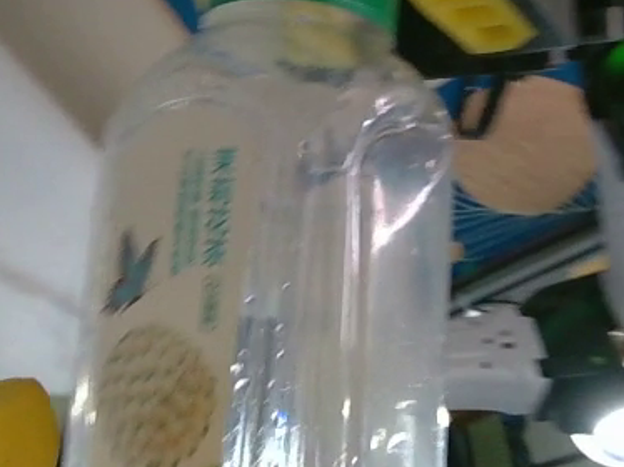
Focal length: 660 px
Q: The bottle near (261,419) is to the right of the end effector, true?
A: No
